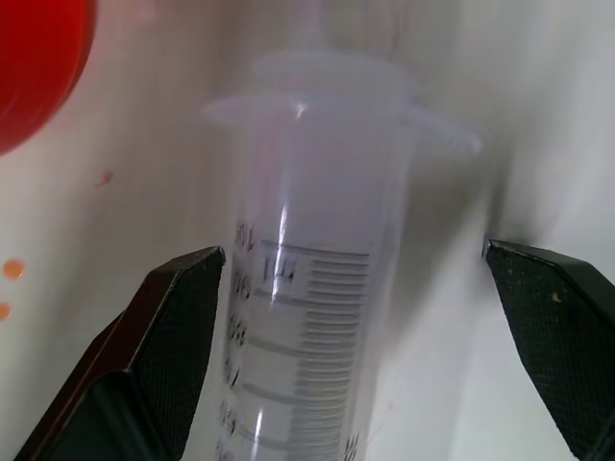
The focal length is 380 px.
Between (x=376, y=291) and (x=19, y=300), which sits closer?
(x=376, y=291)

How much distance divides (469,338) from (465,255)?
0.076 ft

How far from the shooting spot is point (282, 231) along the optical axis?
7.8cm

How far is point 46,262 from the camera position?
0.114 meters

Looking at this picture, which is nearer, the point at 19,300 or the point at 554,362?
the point at 554,362

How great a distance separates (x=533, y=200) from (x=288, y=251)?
6.7cm

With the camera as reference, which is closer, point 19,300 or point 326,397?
point 326,397

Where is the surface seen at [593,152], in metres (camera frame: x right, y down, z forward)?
(0.073, -0.020, 0.094)

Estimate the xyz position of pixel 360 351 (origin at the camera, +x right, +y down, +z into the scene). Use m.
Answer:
(0.013, 0.026, 0.083)

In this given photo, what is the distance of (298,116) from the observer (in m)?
0.078

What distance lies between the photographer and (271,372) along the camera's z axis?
0.080 metres

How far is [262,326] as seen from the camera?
0.260 ft

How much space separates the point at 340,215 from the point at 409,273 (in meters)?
0.033

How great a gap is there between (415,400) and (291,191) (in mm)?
69

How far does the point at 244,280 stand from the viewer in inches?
3.21

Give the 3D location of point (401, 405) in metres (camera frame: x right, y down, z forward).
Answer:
(0.027, 0.048, 0.104)

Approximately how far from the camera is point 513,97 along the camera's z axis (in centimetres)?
9.4

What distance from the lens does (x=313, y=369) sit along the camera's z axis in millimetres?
80

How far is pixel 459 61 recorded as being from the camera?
0.304ft

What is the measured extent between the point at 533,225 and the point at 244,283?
0.075m
